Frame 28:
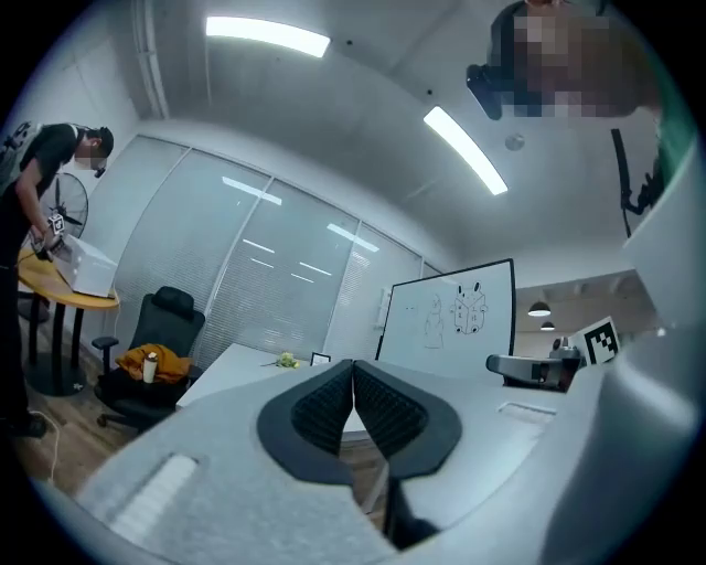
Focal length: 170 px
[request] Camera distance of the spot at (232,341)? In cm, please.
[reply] 121 cm
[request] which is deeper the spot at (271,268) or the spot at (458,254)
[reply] the spot at (458,254)
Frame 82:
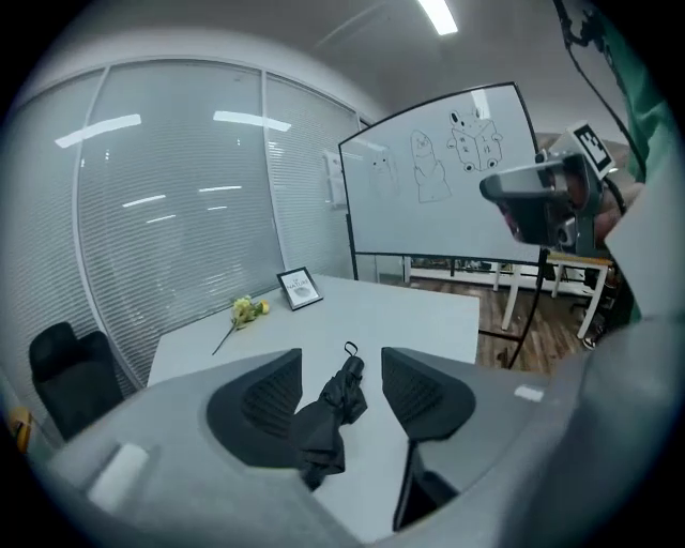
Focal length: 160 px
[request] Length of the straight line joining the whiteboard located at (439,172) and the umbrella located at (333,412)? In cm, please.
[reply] 106 cm
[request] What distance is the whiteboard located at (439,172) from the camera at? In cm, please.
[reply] 72 cm
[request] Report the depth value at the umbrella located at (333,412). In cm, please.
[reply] 21 cm
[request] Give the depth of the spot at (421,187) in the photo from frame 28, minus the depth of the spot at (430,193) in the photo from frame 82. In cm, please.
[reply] 139 cm
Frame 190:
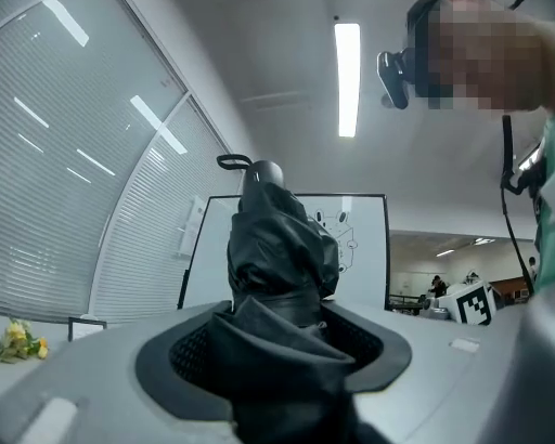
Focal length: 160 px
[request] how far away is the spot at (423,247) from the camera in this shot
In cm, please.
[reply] 456 cm
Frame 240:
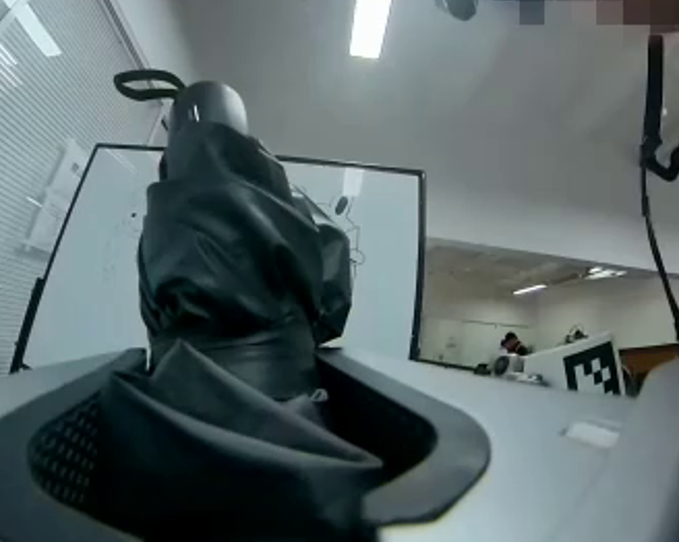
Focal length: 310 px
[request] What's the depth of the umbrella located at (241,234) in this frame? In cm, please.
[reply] 9 cm
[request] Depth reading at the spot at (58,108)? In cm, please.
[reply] 77 cm
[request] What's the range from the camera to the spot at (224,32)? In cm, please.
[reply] 193 cm
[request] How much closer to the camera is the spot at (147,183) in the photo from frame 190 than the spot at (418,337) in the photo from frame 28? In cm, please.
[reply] 43 cm
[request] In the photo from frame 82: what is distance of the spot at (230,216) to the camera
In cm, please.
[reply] 77 cm
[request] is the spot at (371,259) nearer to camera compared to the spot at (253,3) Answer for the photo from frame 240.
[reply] yes
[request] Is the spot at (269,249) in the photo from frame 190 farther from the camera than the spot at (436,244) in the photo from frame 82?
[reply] no
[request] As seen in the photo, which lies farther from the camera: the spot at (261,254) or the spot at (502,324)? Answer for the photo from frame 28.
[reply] the spot at (261,254)
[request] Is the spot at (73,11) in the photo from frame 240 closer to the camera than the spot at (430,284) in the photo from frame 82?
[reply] yes
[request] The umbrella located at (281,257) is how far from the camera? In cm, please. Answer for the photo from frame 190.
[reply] 10 cm
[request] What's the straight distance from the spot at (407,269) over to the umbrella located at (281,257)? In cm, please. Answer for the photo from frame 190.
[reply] 641 cm
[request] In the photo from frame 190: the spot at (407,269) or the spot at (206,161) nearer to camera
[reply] the spot at (206,161)
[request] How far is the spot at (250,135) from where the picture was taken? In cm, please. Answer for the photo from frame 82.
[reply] 76 cm
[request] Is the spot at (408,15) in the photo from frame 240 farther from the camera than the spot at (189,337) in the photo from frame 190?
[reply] yes
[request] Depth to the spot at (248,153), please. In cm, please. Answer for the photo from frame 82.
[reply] 78 cm
